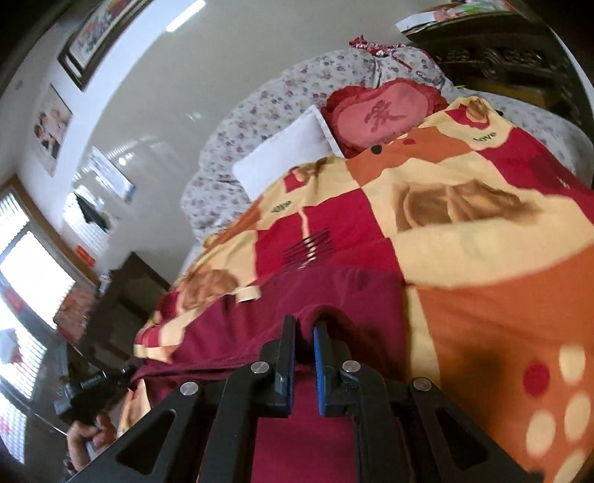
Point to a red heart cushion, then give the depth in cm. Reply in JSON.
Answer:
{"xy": [375, 115], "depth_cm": 57.5}

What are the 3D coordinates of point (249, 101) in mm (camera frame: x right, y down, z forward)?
(-185, -637, 731)

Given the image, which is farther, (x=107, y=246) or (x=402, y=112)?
(x=107, y=246)

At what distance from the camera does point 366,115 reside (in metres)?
0.596

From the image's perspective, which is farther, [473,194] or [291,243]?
[291,243]

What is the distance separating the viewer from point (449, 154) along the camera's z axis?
0.302 metres

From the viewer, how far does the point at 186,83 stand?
2.739 ft

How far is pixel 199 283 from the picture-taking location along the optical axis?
0.506 m

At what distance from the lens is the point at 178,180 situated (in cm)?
120.4

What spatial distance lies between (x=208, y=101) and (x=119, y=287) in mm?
1464

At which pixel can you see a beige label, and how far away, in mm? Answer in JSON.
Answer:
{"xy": [249, 293], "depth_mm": 313}

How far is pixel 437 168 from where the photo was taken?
0.293m

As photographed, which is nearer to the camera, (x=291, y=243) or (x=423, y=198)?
(x=423, y=198)

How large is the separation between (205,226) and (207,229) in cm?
1.4

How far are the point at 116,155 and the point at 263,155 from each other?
1177 millimetres

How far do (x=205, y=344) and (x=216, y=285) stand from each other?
0.212 m

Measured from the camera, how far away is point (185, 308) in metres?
0.503

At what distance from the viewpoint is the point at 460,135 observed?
1.056 feet

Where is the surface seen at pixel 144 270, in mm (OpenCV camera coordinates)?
(-1284, 68, 1650)
